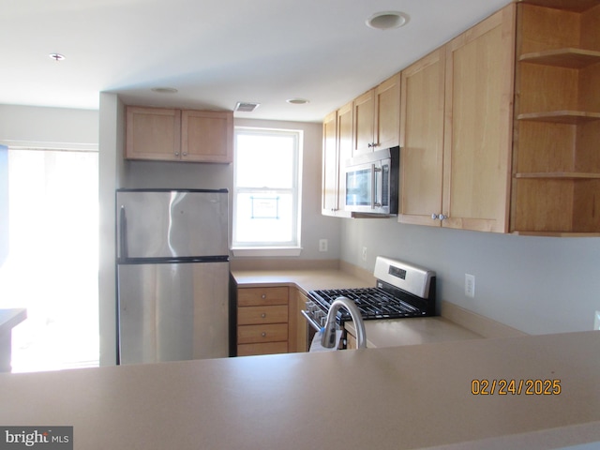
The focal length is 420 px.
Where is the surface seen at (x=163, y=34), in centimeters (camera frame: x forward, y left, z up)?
(194, 63, 88)

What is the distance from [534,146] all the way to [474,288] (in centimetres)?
87

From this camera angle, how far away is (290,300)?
134 inches

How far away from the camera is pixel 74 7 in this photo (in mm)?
1698

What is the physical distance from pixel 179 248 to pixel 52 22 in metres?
1.71

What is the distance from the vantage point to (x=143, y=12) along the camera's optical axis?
5.65ft

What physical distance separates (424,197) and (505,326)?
0.71 meters

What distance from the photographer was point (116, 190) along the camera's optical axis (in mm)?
3092

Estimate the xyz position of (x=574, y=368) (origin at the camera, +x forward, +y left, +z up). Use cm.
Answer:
(88, -57, -30)

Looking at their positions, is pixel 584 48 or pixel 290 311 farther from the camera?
pixel 290 311

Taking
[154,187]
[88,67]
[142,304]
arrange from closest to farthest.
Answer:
1. [88,67]
2. [142,304]
3. [154,187]

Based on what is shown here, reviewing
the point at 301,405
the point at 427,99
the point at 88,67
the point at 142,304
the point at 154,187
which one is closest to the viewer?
the point at 301,405

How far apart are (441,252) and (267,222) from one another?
198cm

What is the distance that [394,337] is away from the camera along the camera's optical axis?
2.03m

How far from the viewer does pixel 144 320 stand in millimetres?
3125

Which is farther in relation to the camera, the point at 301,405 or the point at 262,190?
the point at 262,190

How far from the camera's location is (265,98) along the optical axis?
10.3 feet

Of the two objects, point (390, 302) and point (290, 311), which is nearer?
point (390, 302)

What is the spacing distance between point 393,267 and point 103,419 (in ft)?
7.93

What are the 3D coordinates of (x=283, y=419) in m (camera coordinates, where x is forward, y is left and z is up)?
(0.65, 0.03, -0.30)

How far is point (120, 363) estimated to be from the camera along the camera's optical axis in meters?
3.10

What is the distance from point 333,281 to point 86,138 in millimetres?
2473

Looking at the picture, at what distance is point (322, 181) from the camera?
12.9ft
